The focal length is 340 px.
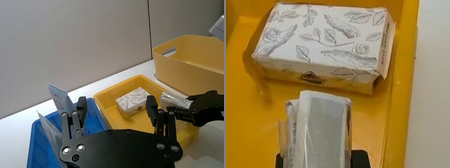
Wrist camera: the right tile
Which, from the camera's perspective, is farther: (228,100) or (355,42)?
(228,100)

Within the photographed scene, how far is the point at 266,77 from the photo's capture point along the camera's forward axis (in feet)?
0.870

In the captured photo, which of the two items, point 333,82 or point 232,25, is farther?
point 232,25

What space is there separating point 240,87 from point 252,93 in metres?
0.013

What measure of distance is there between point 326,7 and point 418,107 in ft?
0.345

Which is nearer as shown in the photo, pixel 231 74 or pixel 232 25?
pixel 231 74

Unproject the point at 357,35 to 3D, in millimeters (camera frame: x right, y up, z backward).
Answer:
(14, 35, -248)

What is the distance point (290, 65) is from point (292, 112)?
95 millimetres

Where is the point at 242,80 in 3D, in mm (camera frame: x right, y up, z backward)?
(-80, 3, -276)

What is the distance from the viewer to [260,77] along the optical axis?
259mm

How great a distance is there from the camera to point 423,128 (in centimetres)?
25.4

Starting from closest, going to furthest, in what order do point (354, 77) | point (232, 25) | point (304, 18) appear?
1. point (354, 77)
2. point (304, 18)
3. point (232, 25)

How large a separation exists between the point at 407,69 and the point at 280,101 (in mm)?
109

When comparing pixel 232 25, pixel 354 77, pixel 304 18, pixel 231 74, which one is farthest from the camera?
pixel 232 25

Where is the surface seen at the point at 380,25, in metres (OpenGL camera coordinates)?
(0.030, 0.042, -0.249)

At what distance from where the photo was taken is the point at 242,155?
0.786 ft

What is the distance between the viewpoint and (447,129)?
25.3 centimetres

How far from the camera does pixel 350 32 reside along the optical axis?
25.0cm

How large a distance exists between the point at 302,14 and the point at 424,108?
4.68 inches

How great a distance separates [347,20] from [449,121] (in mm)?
108

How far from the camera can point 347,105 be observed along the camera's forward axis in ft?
0.511

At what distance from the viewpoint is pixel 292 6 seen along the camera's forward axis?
26.9 cm

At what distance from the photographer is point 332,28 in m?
0.253
